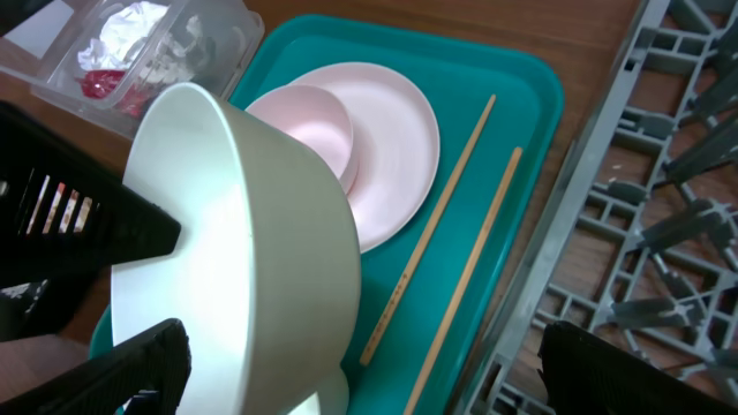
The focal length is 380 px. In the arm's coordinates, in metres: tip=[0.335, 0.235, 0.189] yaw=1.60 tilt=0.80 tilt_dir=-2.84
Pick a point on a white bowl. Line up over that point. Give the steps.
White bowl: at (255, 280)
Spot straight below the gripper: (436, 337)
Error right in the picture ≈ -0.023 m
Error up in the picture ≈ 0.014 m
Picture right, in the arm's axes = (cos(yaw), sin(yaw)) = (cos(1.60), sin(1.60)) = (-0.029, 1.000)
Picture up, in the arm's axes = (-sin(yaw), cos(yaw)) = (-1.000, -0.029)
Move = error right × picture right + error up × picture up = -0.023 × (-0.029, 1.000) + 0.014 × (-1.000, -0.029) = (-0.013, -0.023) m
Target = tip + move = (0.335, 0.235) + (-0.013, -0.023) = (0.322, 0.212) m
Distance to move = √((-0.013)² + (-0.023)²) = 0.026 m
Lined up before moving (within 0.02 m)? 0.026 ≥ 0.02, so no
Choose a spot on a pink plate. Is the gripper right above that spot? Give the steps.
Pink plate: at (390, 111)
Spot straight below the gripper: (436, 337)
Error right in the picture ≈ -0.030 m
Error up in the picture ≈ 0.190 m
Picture right, in the arm's axes = (cos(yaw), sin(yaw)) = (cos(1.60), sin(1.60)) = (-0.029, 1.000)
Picture up, in the arm's axes = (-sin(yaw), cos(yaw)) = (-1.000, -0.029)
Move = error right × picture right + error up × picture up = -0.030 × (-0.029, 1.000) + 0.190 × (-1.000, -0.029) = (-0.189, -0.036) m
Target = tip + move = (0.335, 0.235) + (-0.189, -0.036) = (0.146, 0.199) m
Distance to move = √((-0.189)² + (-0.036)²) = 0.192 m
Lined up (within 0.02 m)? 0.192 ≥ 0.02, so no
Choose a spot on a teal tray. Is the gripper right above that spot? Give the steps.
Teal tray: at (459, 70)
Spot straight below the gripper: (436, 337)
Error right in the picture ≈ 0.033 m
Error up in the picture ≈ 0.225 m
Picture right, in the arm's axes = (cos(yaw), sin(yaw)) = (cos(1.60), sin(1.60)) = (-0.029, 1.000)
Picture up, in the arm's axes = (-sin(yaw), cos(yaw)) = (-1.000, -0.029)
Move = error right × picture right + error up × picture up = 0.033 × (-0.029, 1.000) + 0.225 × (-1.000, -0.029) = (-0.226, 0.026) m
Target = tip + move = (0.335, 0.235) + (-0.226, 0.026) = (0.109, 0.261) m
Distance to move = √((-0.226)² + 0.026²) = 0.227 m
Lined up (within 0.02 m)? 0.227 ≥ 0.02, so no
